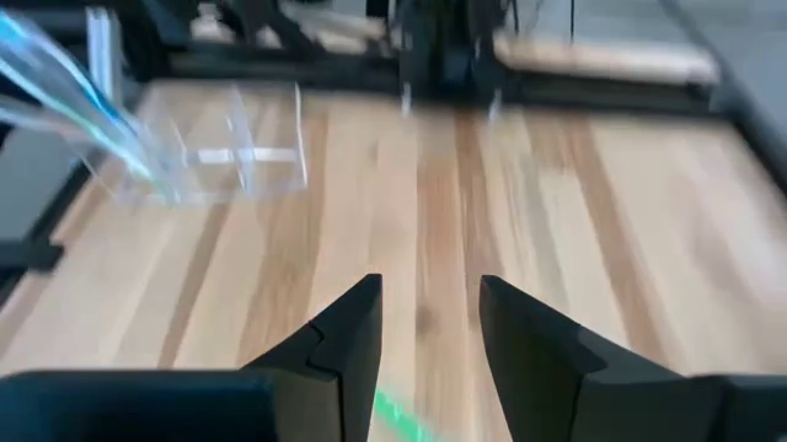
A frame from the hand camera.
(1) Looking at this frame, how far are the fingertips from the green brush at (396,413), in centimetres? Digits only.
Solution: 20.2
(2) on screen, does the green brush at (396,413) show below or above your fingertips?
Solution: below
